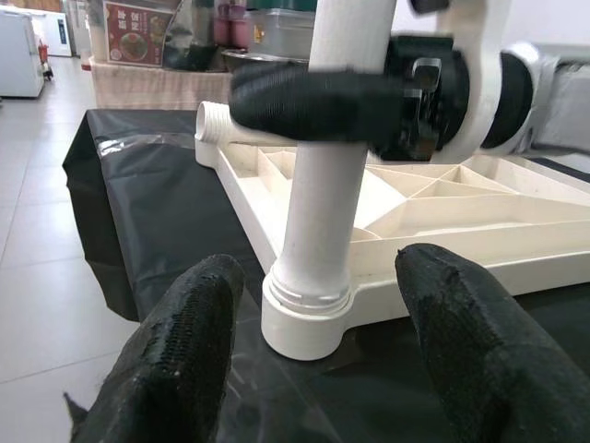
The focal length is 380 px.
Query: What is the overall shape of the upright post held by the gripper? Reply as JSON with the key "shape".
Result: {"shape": "cylinder"}
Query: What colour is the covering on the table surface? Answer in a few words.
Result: Black
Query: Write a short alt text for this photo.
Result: Robot gripper holding a white furniture leg
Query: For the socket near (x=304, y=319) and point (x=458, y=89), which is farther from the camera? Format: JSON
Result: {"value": "socket near (x=304, y=319)"}
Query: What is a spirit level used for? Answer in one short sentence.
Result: A spirit level is used to check whether a surface is perfectly horizontal or vertical.
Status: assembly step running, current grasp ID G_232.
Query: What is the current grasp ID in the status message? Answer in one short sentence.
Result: The current grasp ID is G_232.
